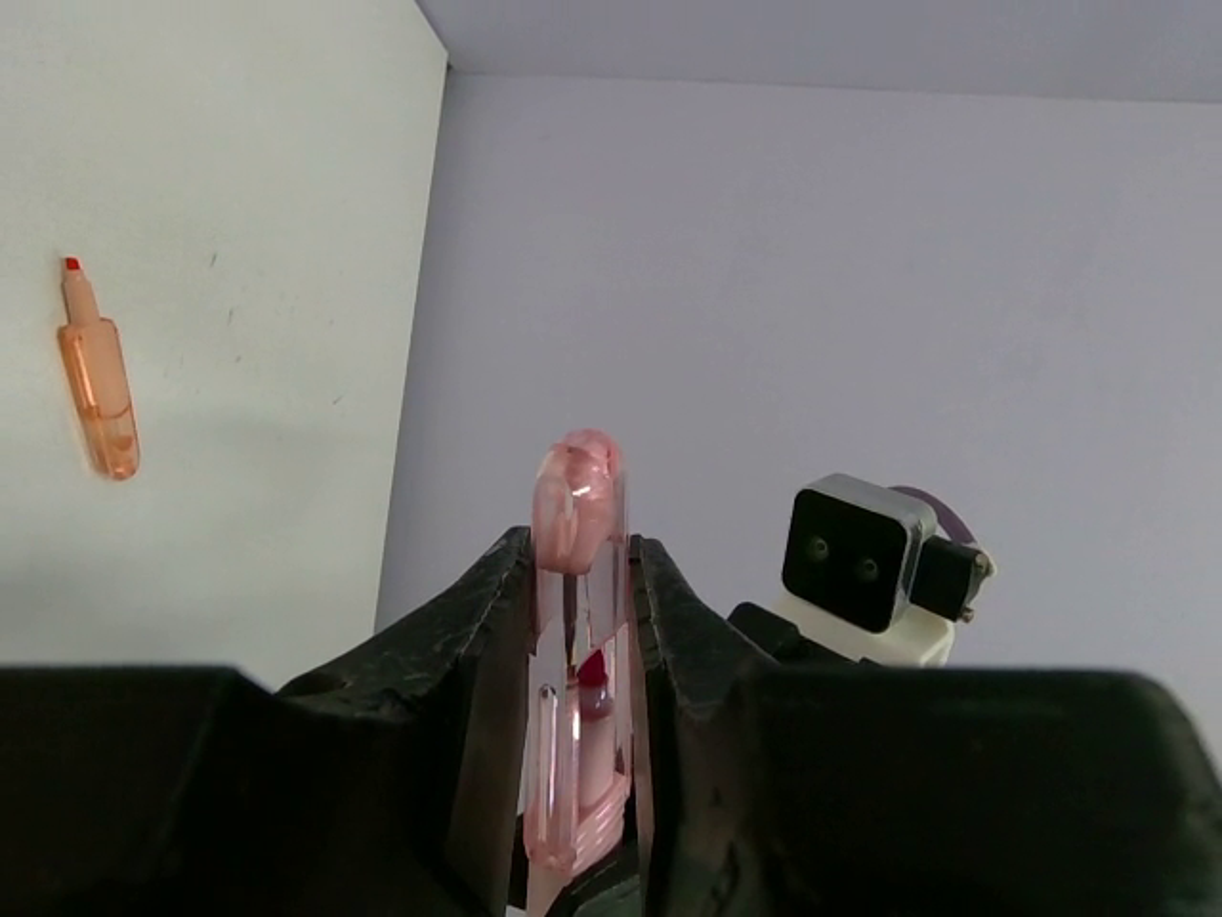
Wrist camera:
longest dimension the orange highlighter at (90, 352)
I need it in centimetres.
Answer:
11.3
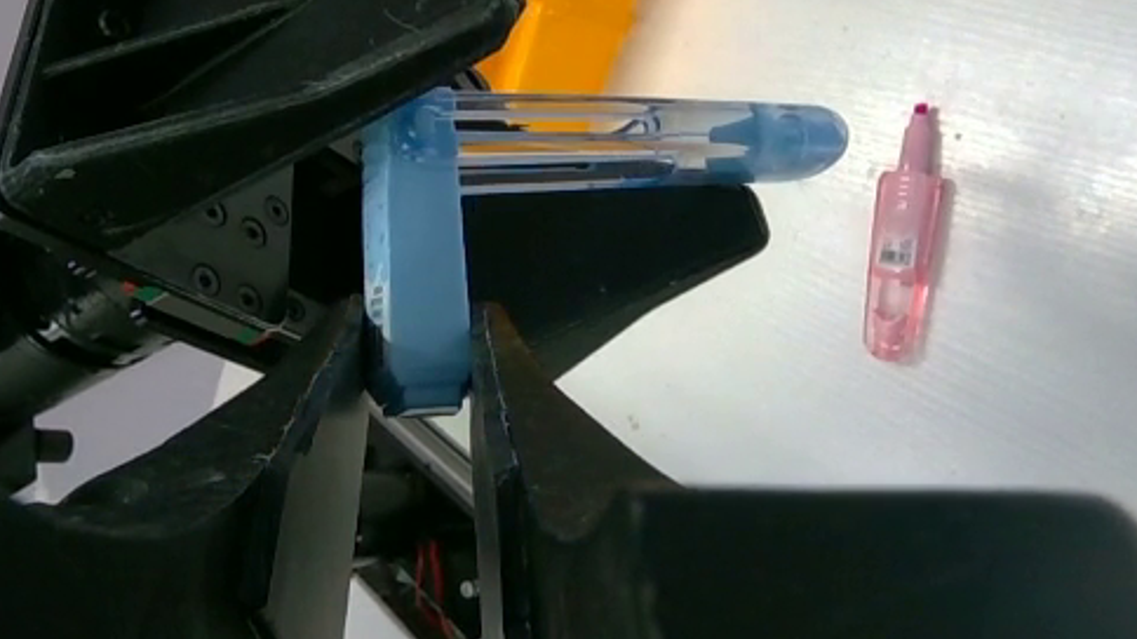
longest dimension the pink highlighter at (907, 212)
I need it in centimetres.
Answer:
11.4
